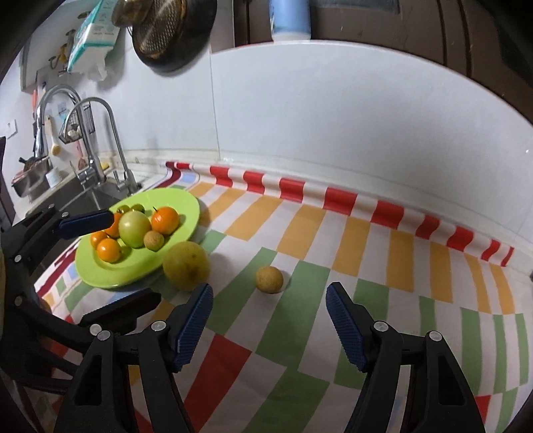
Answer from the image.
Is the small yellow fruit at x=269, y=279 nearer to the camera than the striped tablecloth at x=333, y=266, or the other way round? The small yellow fruit
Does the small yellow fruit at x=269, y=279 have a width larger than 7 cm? No
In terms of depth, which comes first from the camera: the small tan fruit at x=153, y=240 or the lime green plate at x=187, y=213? The small tan fruit
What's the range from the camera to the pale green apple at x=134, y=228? 22.5 cm
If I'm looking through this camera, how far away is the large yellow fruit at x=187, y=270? 17.3 cm
